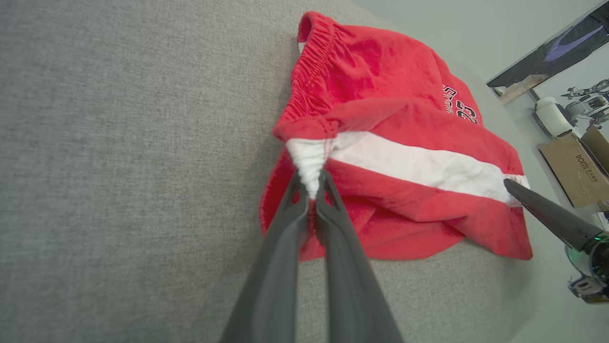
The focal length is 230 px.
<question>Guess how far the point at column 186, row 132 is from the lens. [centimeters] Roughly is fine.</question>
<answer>Looks like 12 centimeters.</answer>
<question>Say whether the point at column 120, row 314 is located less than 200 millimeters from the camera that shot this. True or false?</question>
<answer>True</answer>
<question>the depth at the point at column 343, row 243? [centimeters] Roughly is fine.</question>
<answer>Estimated at 7 centimeters.</answer>
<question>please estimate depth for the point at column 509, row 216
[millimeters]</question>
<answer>Estimated at 227 millimeters.</answer>
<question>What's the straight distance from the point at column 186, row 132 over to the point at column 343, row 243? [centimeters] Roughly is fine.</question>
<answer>~10 centimeters</answer>
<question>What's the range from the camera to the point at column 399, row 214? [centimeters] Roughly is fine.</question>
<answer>About 16 centimeters from the camera.</answer>
